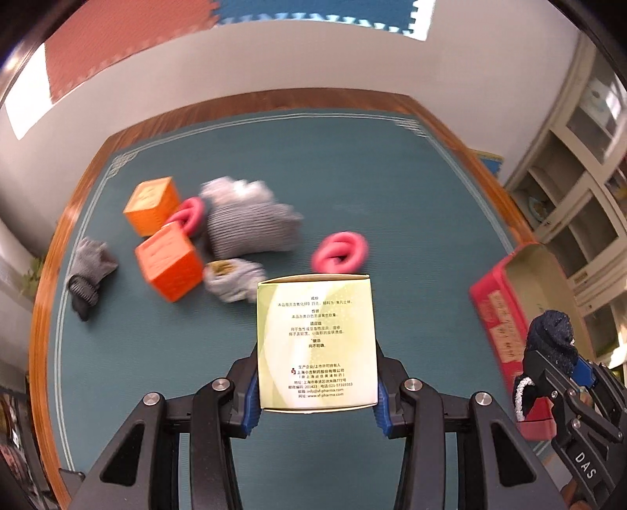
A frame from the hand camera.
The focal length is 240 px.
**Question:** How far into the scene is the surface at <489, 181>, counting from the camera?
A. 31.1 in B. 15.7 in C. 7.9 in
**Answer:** B.

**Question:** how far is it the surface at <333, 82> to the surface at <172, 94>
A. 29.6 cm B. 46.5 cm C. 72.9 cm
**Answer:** B.

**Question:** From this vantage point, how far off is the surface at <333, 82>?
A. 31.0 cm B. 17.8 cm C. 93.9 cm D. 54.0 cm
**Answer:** D.

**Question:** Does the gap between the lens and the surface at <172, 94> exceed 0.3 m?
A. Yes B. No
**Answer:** A.

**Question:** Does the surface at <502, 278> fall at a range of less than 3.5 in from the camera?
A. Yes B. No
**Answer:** B.

